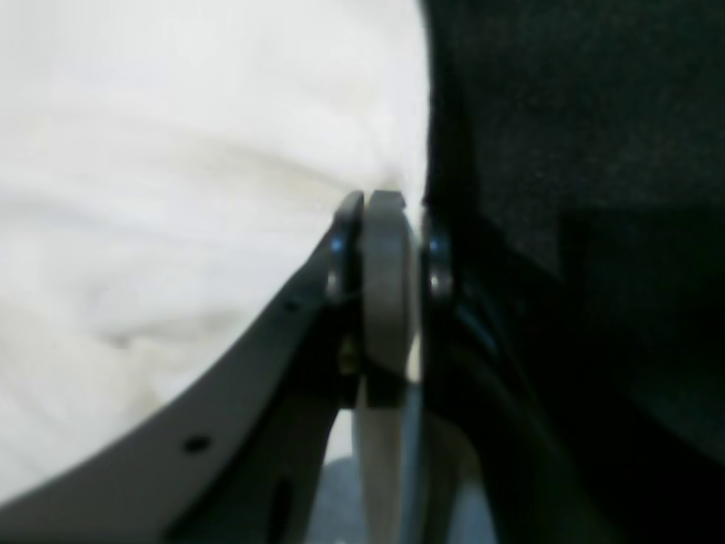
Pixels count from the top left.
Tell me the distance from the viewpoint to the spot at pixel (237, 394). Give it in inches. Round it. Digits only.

3

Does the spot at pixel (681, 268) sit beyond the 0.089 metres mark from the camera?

Yes.

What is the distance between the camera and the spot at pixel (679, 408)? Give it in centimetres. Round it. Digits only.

12

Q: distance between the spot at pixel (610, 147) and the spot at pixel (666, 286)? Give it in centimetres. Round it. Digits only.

4

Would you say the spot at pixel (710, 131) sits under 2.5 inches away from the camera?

No.

